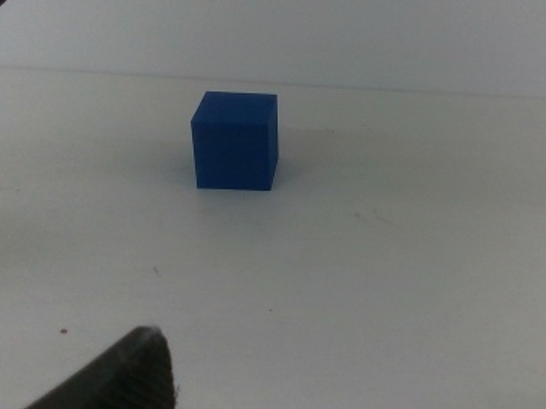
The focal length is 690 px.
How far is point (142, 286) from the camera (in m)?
0.378
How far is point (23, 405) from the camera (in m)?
0.303
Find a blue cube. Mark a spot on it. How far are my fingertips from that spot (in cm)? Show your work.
Where the fingertips would meet: pixel (380, 378), depth ~ 11.9 cm
Blue cube: pixel (234, 121), depth ~ 44.6 cm
Forward = object depth - fingertip depth = 44.6 - 11.9 = 32.7 cm
Right of the fingertips ~ -7.4 cm
Down from the fingertips ~ -7.8 cm
Distance = sqrt(forward**2 + right**2 + down**2) = sqrt(32.7**2 + (-7.4)**2 + (-7.8)**2) = 34.4 cm
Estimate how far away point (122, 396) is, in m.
0.093
